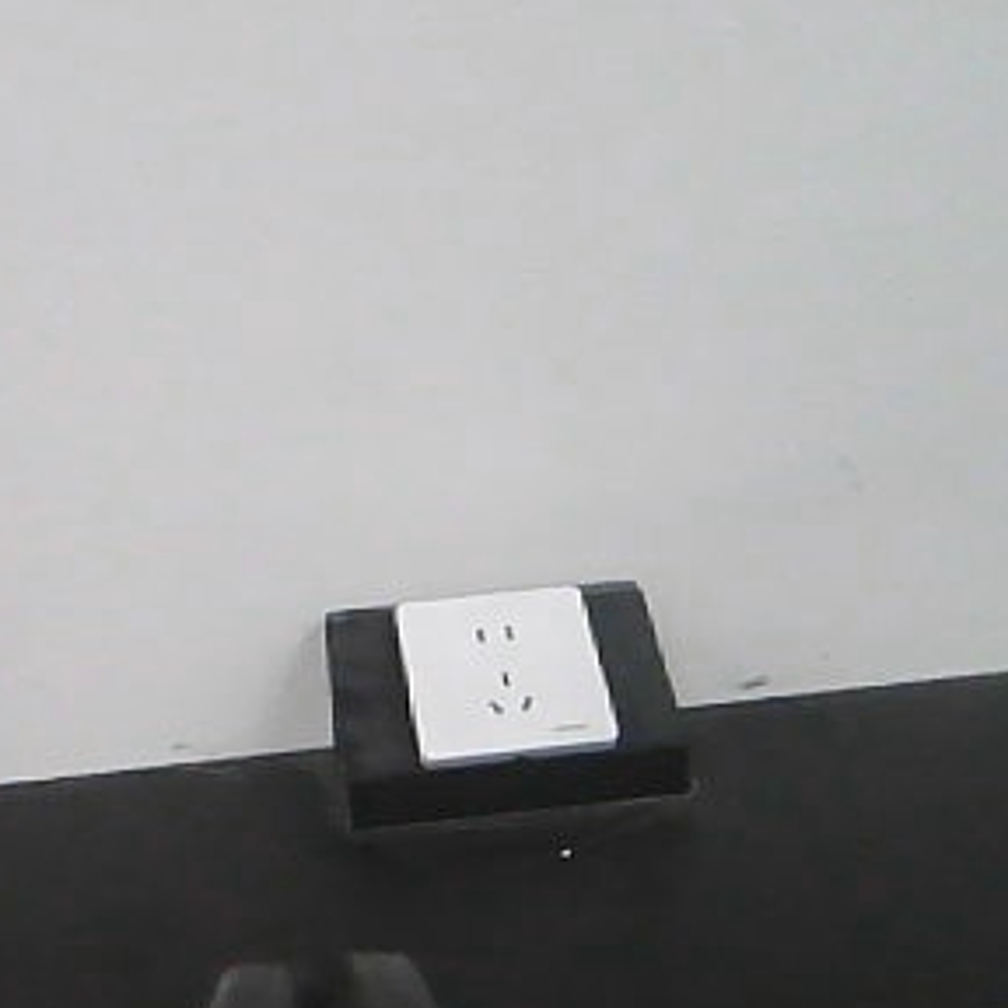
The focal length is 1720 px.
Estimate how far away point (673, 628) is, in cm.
82.1
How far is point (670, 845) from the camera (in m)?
0.702
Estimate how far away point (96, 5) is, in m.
0.689
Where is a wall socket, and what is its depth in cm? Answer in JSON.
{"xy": [505, 666], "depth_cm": 76.4}
